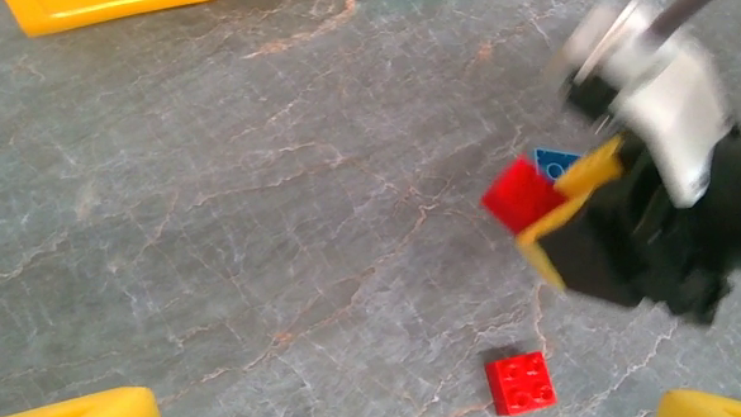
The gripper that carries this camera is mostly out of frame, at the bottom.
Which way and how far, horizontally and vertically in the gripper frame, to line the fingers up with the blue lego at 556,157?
Move 10.5 cm to the right and 3.7 cm down.
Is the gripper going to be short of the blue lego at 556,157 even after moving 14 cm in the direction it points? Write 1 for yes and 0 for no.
1
